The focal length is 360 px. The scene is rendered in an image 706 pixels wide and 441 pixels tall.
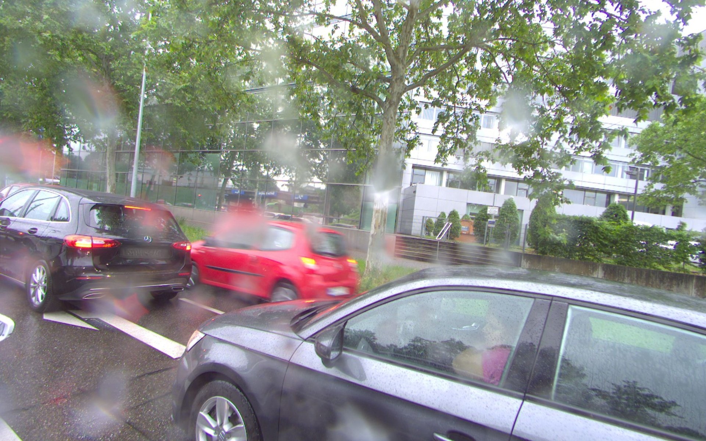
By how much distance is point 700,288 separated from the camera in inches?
515

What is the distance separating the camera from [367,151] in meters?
12.1

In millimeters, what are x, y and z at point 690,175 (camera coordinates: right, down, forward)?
(24925, -3952, 26954)

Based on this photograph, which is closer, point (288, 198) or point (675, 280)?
point (675, 280)

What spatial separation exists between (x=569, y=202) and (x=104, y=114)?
19389mm

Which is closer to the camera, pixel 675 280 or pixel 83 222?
pixel 83 222

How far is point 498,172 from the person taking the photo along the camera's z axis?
44.3 metres

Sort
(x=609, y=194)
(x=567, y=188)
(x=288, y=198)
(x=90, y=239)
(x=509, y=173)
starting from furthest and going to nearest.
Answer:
(x=609, y=194) → (x=509, y=173) → (x=288, y=198) → (x=567, y=188) → (x=90, y=239)

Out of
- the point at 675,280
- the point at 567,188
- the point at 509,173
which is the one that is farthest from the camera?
the point at 509,173

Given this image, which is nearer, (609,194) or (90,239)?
(90,239)

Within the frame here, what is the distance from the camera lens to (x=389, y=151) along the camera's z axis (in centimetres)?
980

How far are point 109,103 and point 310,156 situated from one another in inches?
543

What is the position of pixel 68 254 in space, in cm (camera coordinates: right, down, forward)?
(-339, 28, 431)

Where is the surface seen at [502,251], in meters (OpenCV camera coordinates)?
(7.30, 0.99, 17.93)

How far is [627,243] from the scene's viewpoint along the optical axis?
14533mm

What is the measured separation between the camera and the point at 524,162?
27.7ft

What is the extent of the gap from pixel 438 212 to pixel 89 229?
35436 mm

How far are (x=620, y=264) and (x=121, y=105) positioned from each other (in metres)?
22.0

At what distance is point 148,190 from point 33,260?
5034 centimetres

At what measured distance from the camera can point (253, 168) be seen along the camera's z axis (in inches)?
1538

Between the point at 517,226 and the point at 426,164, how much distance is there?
24.8m

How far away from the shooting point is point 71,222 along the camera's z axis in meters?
4.50

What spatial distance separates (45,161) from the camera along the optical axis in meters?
60.0
